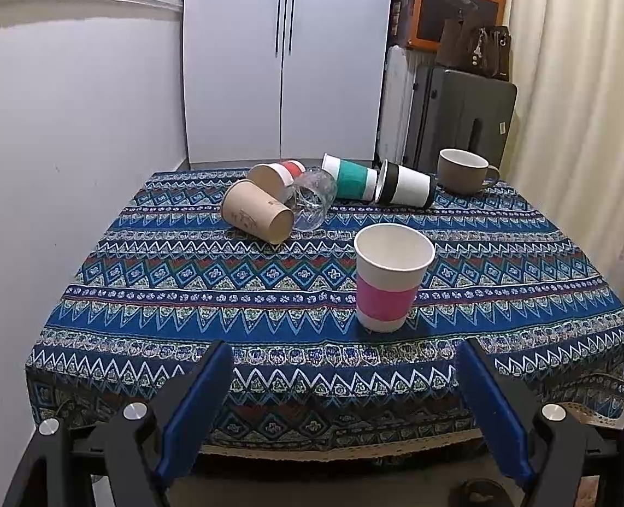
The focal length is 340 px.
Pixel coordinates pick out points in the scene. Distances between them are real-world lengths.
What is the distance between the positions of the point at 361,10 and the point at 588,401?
1.692 meters

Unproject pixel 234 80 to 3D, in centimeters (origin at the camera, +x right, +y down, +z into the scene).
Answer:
(-39.6, -84.5, 147.6)

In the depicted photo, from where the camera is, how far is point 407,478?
1.777ft

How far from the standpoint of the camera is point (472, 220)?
1.725 feet

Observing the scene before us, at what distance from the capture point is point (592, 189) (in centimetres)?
81.9

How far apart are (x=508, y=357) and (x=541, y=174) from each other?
3.629ft

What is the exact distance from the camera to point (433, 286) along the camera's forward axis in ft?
1.286

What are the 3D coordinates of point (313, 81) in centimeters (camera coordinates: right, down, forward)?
(-0.7, -84.4, 150.8)

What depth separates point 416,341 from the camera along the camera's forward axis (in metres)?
0.318

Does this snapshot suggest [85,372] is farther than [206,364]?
Yes

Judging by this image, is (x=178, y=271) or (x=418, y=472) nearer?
(x=178, y=271)

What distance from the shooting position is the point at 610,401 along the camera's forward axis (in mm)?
296

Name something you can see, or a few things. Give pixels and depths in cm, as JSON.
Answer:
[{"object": "table", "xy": [181, 305], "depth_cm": 35.7}, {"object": "upright pink-banded cup", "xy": [392, 283], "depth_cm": 28.5}, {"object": "brown paper cup", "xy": [258, 218], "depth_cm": 42.7}]

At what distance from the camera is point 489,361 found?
9.1cm

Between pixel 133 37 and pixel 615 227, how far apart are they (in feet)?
5.723

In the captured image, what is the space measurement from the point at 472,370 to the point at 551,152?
129.5 centimetres

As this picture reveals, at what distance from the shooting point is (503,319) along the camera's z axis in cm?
34.0

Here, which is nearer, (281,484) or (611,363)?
(611,363)
